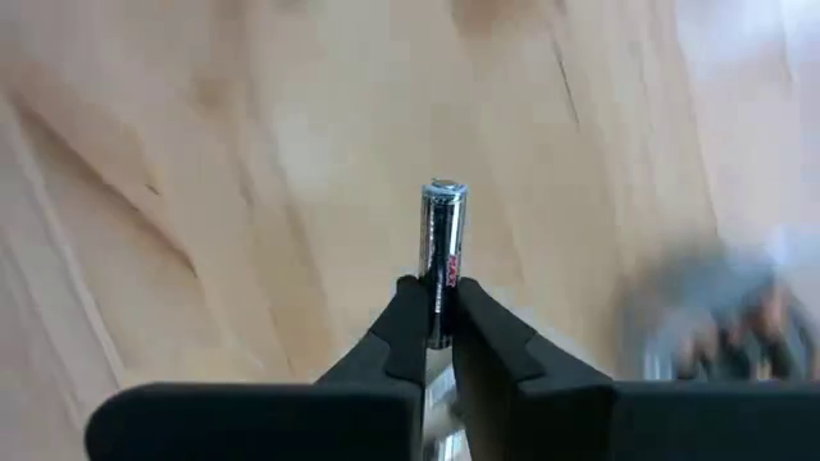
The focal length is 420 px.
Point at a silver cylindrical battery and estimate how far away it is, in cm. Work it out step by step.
Position in the image: (443, 246)
Endpoints: (439, 349), (444, 181)
Size in pixels = √((444 − 439)² + (349 − 181)²) = 168 px
Real size ≈ 3.9 cm
Depth = focal length × real size / size in pixels = 420 × 3.9 / 168 = 9.8 cm
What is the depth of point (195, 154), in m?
0.174
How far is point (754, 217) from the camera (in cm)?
18.9
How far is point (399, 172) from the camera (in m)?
0.179
